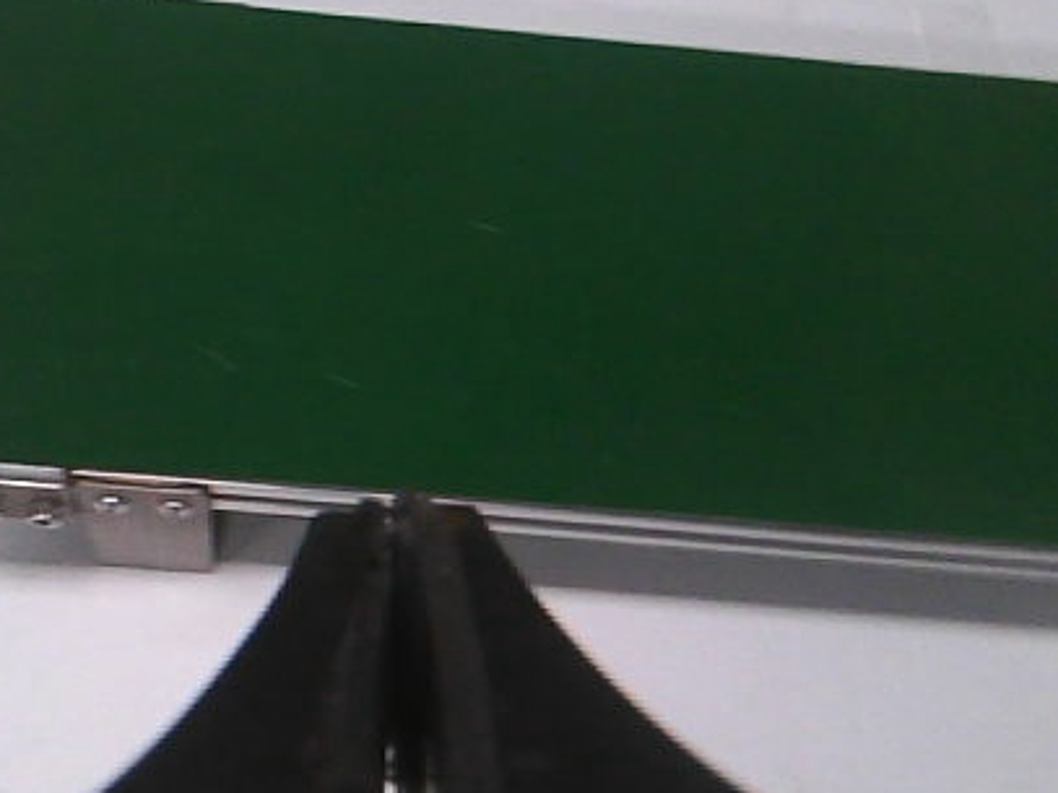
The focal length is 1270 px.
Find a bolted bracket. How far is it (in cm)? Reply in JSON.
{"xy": [139, 521], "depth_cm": 33.2}
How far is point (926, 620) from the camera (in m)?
0.388
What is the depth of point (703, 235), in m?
0.362
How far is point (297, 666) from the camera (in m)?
0.089
